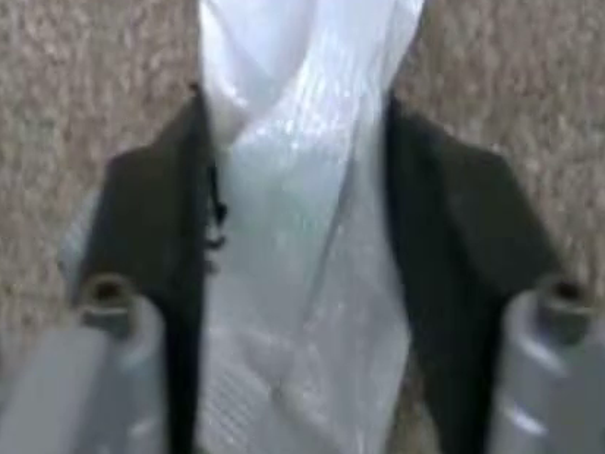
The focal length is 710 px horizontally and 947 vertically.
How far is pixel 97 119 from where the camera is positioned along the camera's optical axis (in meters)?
0.13

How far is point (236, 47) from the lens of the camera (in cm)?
11.7

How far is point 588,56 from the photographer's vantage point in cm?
13.4

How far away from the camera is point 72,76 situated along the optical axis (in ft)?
0.44

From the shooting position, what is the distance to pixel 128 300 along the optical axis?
0.08 meters

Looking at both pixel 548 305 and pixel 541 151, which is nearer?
pixel 548 305

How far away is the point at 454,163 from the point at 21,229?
0.08 meters

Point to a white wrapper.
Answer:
(306, 112)

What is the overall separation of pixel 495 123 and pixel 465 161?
3.5 cm

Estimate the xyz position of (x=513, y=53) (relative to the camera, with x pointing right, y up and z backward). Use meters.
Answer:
(0.039, 0.024, -0.134)

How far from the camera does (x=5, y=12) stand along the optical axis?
13.4cm

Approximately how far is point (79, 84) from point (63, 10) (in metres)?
0.01

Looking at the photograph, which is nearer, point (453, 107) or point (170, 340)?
point (170, 340)

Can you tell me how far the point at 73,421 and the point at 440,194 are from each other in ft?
0.17

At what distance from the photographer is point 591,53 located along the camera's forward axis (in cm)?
13.4

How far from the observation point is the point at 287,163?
0.11 meters

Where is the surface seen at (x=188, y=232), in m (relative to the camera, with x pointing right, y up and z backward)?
(-0.014, 0.000, -0.088)
